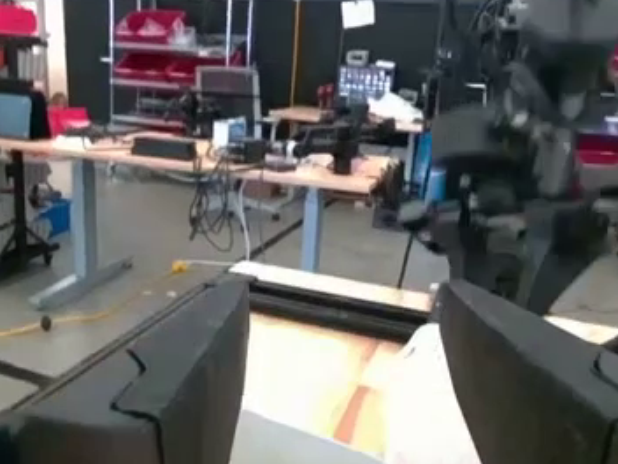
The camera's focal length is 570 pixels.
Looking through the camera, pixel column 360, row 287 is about 0.912 metres away.
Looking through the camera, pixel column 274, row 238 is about 3.750 metres away.
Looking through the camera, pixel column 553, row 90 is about 0.375 metres away.
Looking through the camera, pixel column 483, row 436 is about 0.090 metres away.
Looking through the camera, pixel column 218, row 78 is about 3.528 metres away.
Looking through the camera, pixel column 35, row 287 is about 2.924 metres away.
